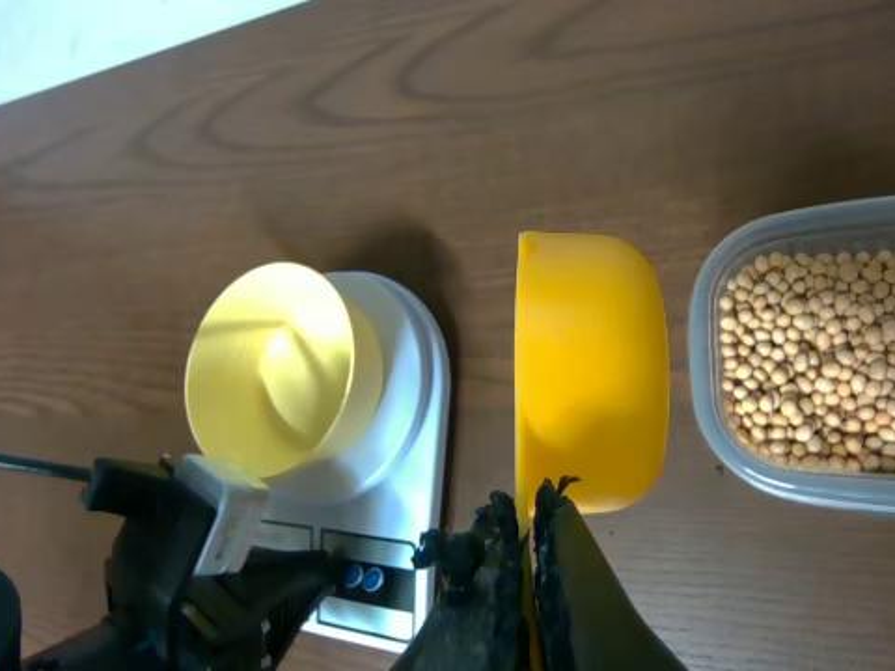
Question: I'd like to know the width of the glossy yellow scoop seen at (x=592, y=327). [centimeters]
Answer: 3 centimeters

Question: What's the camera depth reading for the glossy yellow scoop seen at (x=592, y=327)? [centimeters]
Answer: 11 centimeters

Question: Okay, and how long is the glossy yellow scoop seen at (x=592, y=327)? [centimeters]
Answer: 5 centimeters

